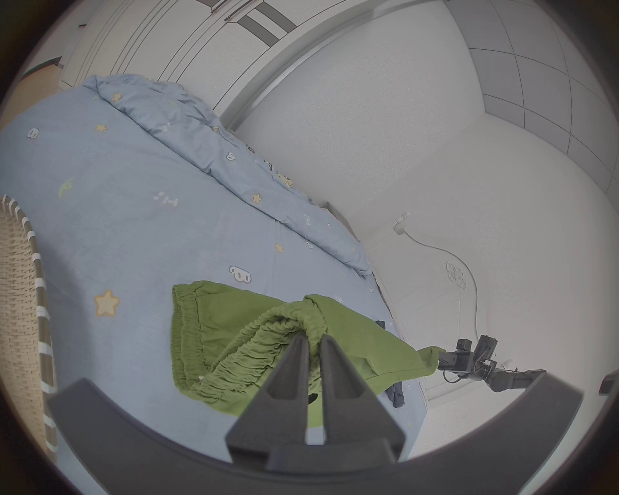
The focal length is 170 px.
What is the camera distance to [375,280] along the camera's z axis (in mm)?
1279

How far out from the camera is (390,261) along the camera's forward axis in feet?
4.316

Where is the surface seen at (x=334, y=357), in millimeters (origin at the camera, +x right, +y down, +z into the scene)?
(11, 51, 68)

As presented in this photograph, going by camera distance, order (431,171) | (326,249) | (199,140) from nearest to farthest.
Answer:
(199,140)
(326,249)
(431,171)

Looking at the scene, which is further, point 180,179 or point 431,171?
point 431,171

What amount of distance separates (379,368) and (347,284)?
2.162ft

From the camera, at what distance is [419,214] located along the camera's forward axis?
1.331 m

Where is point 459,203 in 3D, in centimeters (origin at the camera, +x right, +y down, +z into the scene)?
(126.6, -37.5, 109.7)

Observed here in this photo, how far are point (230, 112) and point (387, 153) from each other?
147.8 centimetres

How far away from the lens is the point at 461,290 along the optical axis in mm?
852

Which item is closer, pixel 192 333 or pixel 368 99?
pixel 192 333

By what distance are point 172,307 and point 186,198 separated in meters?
0.248

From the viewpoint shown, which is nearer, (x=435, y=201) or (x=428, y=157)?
(x=435, y=201)

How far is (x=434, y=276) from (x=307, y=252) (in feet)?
3.289

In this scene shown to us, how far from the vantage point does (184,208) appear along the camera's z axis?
294 millimetres

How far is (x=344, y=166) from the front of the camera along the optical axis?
1545 millimetres

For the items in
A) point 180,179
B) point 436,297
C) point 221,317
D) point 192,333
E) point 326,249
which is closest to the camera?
point 192,333

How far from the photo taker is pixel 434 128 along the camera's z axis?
1313mm

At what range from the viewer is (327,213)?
0.970 meters

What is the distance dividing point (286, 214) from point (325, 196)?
48.73 inches

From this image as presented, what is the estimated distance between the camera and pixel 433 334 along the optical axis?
0.864 meters

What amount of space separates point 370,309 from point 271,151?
1440 millimetres

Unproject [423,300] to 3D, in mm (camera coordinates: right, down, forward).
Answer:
(794, 373, 1008)
